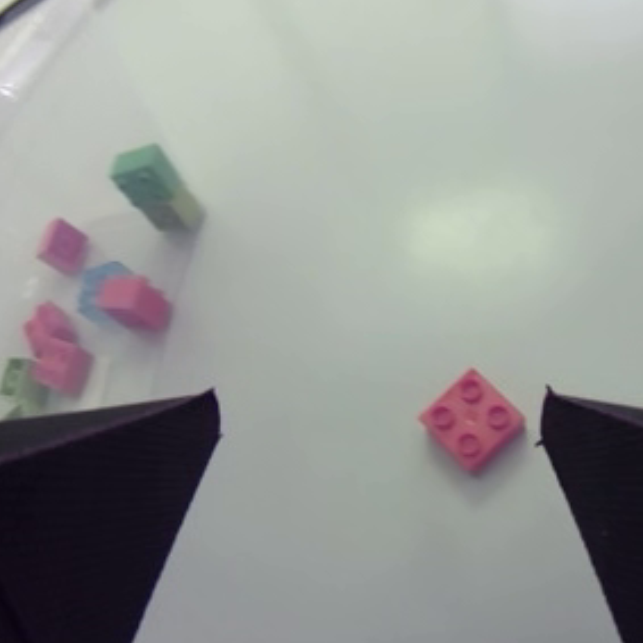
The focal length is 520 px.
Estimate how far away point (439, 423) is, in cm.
20.0
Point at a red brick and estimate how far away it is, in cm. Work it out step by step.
Position in the image: (473, 419)
Opposite edges: (445, 451), (501, 394)
Apparent span = sqrt((501 - 445)**2 + (451 - 394)**2) = 80 px
Actual span ~ 3.2 cm
Distance from the camera = focal length * actual span / apparent span = 520 * 3.2 / 80 = 20.8 cm
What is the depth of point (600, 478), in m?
0.08
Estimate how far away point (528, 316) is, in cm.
23.4
